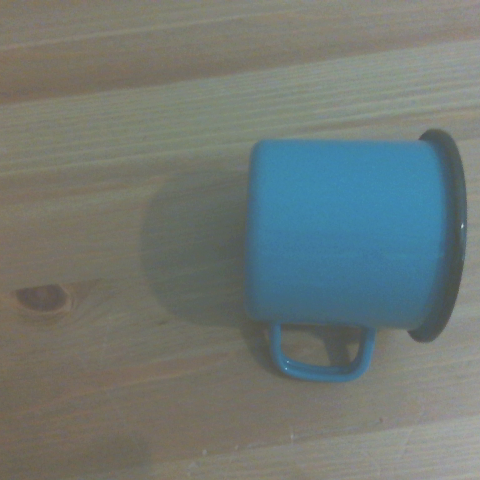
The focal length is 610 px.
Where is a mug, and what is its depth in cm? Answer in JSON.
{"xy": [356, 224], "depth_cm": 23.4}
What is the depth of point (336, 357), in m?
0.30
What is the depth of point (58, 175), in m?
0.32
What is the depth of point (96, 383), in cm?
29.5
